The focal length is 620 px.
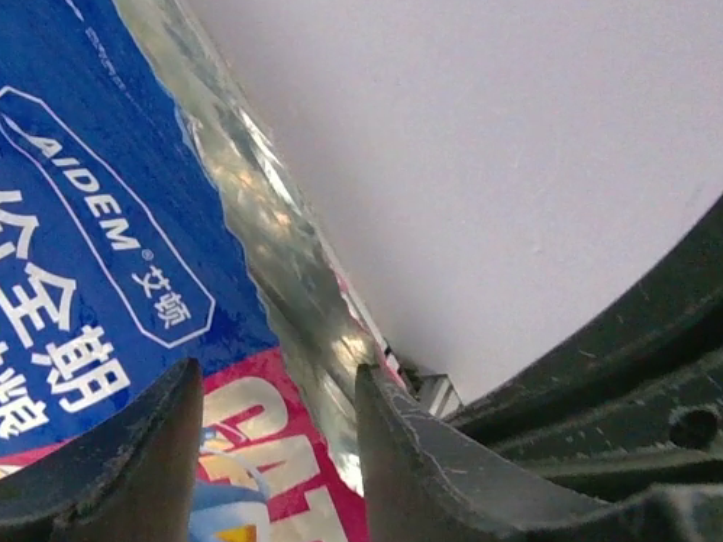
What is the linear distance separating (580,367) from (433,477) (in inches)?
3.10

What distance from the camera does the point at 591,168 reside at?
21.48 inches

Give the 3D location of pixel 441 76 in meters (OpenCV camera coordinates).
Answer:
(0.065, -0.165, 0.551)

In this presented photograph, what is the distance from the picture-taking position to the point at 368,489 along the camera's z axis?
0.432 feet

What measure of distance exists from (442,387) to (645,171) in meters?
0.328

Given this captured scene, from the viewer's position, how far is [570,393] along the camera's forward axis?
14.8cm

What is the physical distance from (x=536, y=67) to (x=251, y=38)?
0.260 meters

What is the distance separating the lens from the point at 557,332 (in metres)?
0.649

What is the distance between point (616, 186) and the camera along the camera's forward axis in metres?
0.545

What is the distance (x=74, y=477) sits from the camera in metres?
0.075

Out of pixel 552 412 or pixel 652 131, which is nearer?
pixel 552 412

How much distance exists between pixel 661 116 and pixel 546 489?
1.613 ft

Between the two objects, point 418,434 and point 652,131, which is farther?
point 652,131

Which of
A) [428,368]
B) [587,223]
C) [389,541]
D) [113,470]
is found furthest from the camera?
[428,368]

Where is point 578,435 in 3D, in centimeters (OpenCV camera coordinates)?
(4.7, 3.6, 14.1)

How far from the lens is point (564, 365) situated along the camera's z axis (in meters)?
0.153

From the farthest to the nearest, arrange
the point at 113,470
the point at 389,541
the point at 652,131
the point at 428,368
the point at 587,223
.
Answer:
the point at 428,368 → the point at 587,223 → the point at 652,131 → the point at 389,541 → the point at 113,470

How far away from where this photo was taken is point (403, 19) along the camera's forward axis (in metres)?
0.536

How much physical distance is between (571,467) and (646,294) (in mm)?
43

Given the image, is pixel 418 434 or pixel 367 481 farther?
pixel 367 481

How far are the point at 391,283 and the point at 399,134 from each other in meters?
0.173

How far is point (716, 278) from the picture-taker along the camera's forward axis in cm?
13.6

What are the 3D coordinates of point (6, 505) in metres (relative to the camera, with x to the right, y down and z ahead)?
(-0.039, 0.026, 0.064)
